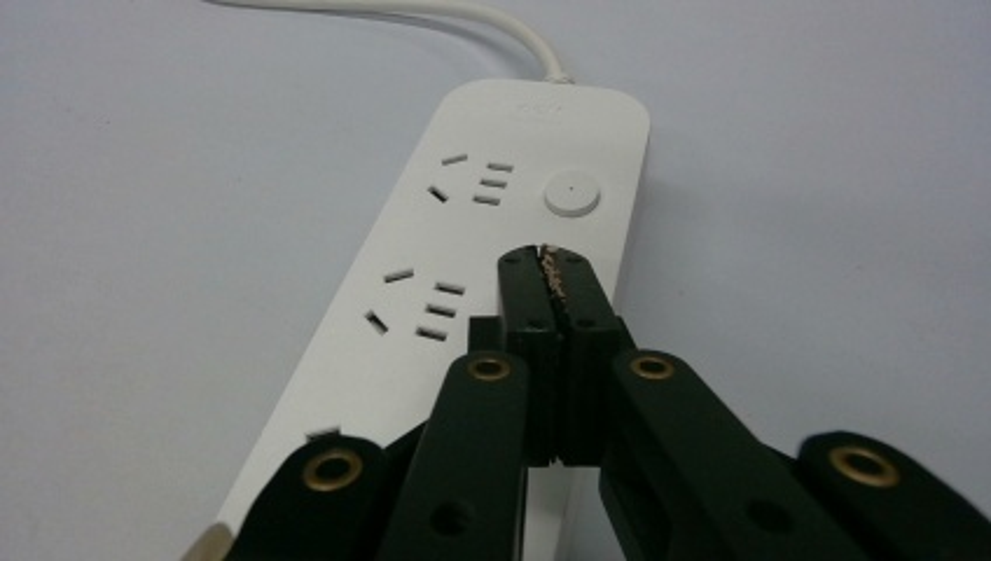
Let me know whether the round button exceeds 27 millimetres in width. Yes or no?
No.
